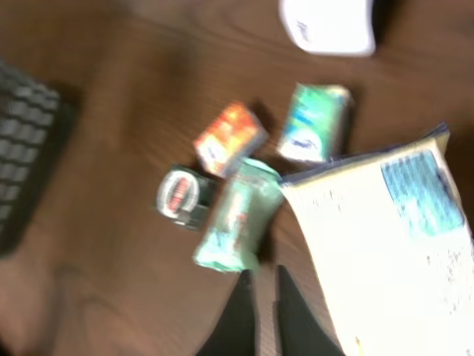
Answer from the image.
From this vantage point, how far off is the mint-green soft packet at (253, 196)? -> Estimated at 300 mm.
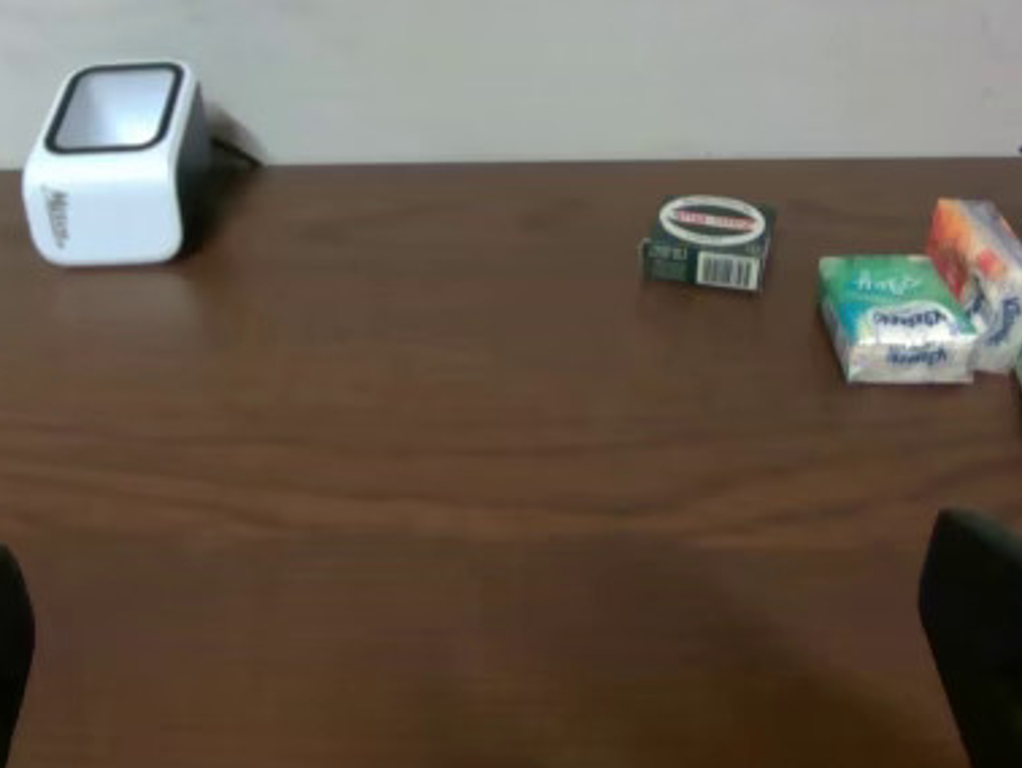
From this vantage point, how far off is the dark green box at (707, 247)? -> Estimated at 452 mm.
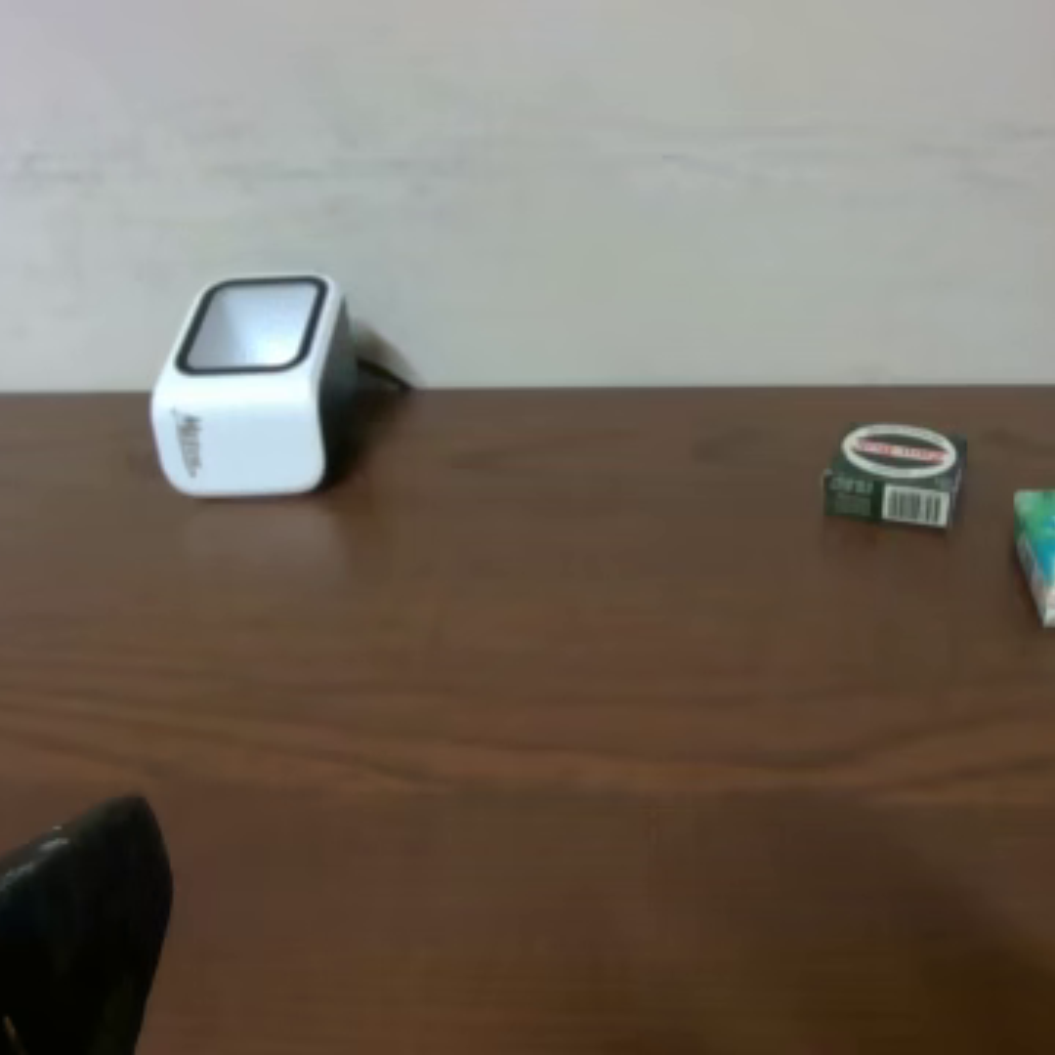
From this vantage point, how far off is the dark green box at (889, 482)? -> Estimated at 455 mm.
